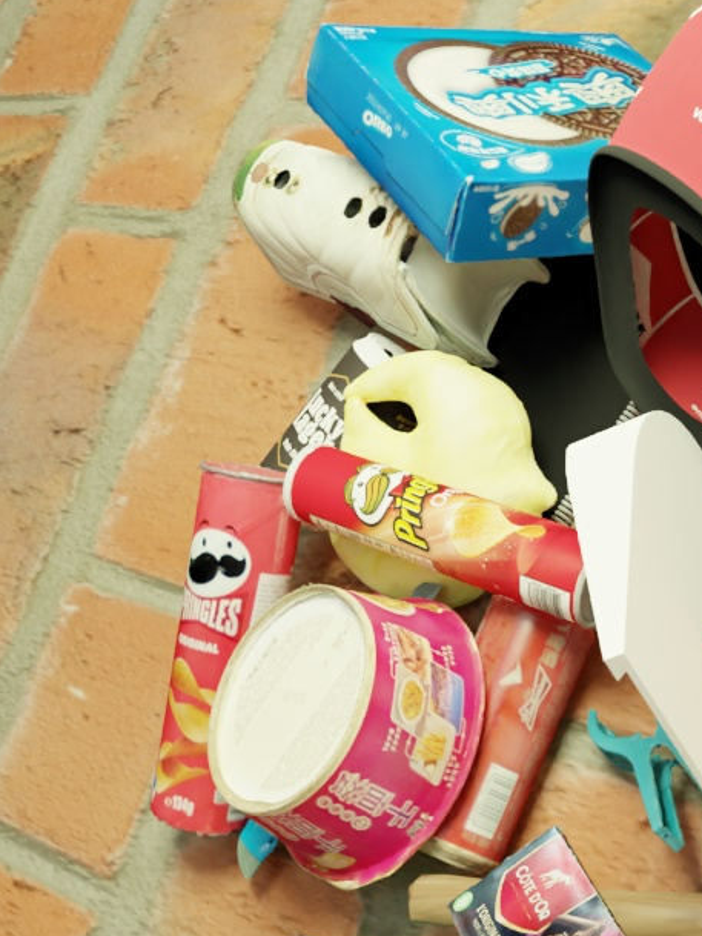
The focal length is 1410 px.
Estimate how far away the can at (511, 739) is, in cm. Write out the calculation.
Edge pixels: (545, 615), (446, 863)
Physical size across the line of sight ~ 15.7 cm
Size in the image = sqrt((545 - 446)**2 + (863 - 615)**2) = 267 px
Depth = focal length * physical size / size in the image = 1410 * 15.7 / 267 = 82.9 cm
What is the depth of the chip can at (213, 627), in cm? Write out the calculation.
Edge pixels: (255, 466), (194, 833)
Physical size across the line of sight ~ 24.1 cm
Size in the image = sqrt((255 - 194)**2 + (833 - 466)**2) = 372 px
Depth = focal length * physical size / size in the image = 1410 * 24.1 / 372 = 91.3 cm
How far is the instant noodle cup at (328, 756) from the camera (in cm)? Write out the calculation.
Edge pixels: (344, 587), (344, 889)
Physical size across the line of sight ~ 17.6 cm
Size in the image = 889 - 587 = 302 px
Depth = focal length * physical size / size in the image = 1410 * 17.6 / 302 = 82.2 cm
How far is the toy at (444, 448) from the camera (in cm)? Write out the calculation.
Edge pixels: (446, 353), (446, 605)
Physical size across the line of sight ~ 16.0 cm
Size in the image = 605 - 353 = 252 px
Depth = focal length * physical size / size in the image = 1410 * 16.0 / 252 = 89.5 cm
